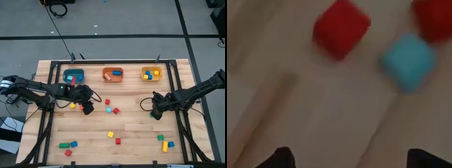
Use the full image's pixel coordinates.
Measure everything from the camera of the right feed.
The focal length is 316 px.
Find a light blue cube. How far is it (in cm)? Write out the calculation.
Pixel: (407, 61)
Endpoints: (391, 78), (426, 43)
Apparent size = sqrt((426 - 391)**2 + (78 - 43)**2) = 49 px
Real size ~ 3.7 cm
Depth = focal length * real size / apparent size = 316 * 3.7 / 49 = 23.9 cm
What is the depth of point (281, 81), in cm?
24.1
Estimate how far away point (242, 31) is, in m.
0.244
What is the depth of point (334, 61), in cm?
25.0
